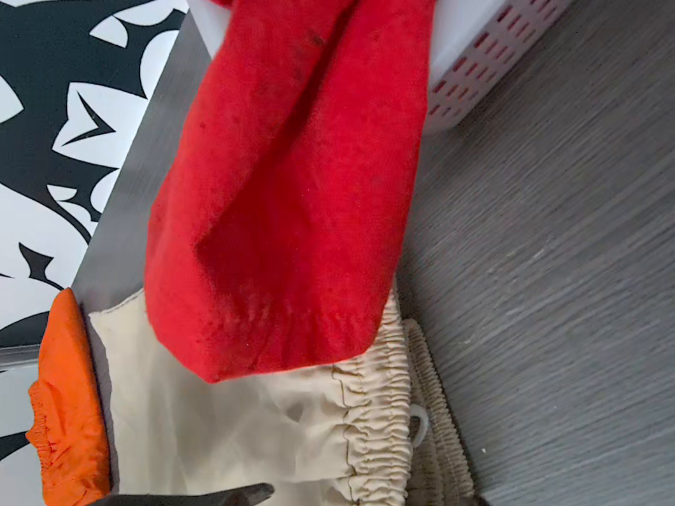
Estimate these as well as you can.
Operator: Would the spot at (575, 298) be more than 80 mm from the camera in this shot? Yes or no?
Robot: Yes
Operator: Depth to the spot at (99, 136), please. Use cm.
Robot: 57.4
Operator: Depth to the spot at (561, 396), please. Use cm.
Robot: 18.9
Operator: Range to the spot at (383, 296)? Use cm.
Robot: 16.2
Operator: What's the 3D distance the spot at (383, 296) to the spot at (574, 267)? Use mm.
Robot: 92
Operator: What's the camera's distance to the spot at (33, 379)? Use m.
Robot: 0.909
